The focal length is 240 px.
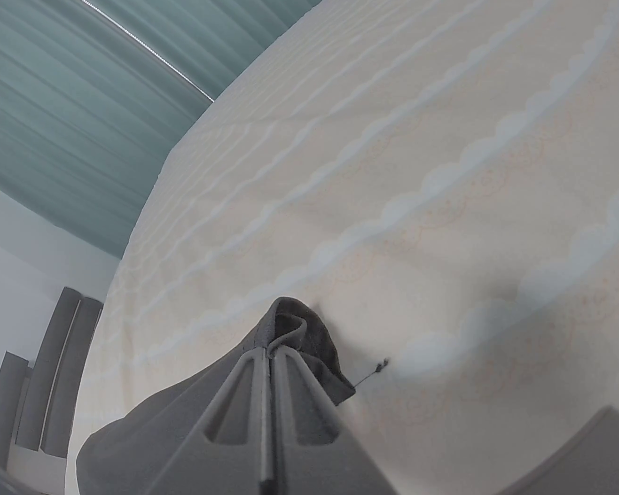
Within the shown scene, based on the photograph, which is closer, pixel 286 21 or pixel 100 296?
pixel 286 21

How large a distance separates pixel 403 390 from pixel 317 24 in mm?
780

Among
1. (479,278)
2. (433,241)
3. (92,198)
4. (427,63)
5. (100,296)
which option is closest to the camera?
(479,278)

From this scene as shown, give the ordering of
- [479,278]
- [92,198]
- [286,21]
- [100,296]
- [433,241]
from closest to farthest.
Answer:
[479,278], [433,241], [286,21], [92,198], [100,296]

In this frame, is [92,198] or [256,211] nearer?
[256,211]

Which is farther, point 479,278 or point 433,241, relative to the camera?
point 433,241

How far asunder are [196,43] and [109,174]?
1.074m

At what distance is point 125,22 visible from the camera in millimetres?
712

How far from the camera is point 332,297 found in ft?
0.463

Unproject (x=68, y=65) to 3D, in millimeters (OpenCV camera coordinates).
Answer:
(-1324, -1030, 717)

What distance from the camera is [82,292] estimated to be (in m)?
1.388

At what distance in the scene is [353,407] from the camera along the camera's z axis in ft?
0.343

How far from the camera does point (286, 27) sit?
102.1 cm

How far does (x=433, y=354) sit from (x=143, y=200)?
1.972 m

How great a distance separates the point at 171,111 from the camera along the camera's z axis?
1.169 m

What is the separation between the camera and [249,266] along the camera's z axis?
0.654 ft

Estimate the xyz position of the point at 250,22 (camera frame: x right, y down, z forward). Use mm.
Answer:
(-262, -1188, 950)

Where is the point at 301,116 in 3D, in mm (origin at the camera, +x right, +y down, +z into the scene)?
(-5, -159, 273)

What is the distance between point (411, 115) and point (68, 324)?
216.0 cm

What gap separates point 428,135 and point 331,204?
8.3cm

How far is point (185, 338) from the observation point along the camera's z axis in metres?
0.205

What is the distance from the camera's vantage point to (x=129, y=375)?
9.51 inches

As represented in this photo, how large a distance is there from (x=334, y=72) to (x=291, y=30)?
2.376 feet
